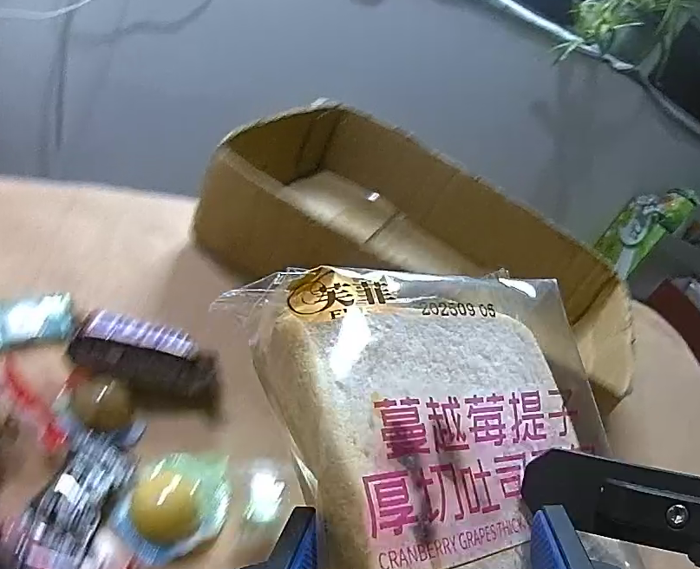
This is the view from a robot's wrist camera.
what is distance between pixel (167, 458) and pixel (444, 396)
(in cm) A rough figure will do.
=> about 13 cm
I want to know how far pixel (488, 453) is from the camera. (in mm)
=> about 114 mm
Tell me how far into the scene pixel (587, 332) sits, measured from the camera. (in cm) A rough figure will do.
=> about 36 cm
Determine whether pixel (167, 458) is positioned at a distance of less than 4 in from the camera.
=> nope
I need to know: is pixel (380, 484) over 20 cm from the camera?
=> nope
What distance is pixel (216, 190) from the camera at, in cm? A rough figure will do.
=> about 28 cm
